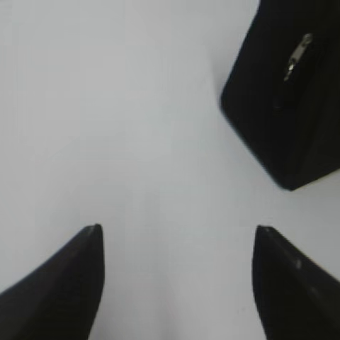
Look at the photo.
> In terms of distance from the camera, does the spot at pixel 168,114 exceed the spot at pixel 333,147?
yes
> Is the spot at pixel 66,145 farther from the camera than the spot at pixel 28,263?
yes
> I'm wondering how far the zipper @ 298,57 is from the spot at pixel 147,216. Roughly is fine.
about 21 cm
